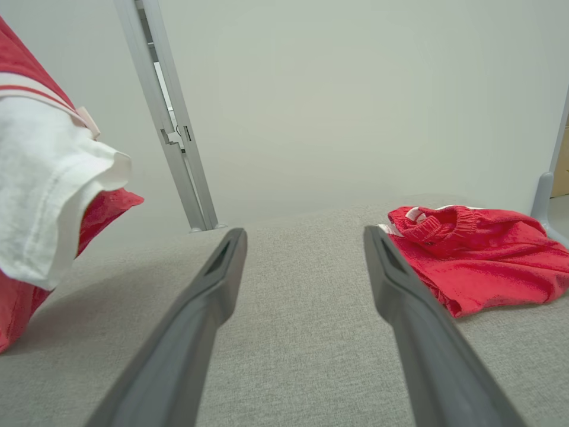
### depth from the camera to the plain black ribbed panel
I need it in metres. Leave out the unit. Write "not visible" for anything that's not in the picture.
not visible

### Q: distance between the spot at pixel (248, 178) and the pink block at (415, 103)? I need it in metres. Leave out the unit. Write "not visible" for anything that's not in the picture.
not visible

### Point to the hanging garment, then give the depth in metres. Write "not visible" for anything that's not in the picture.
(4, 177), 0.171 m

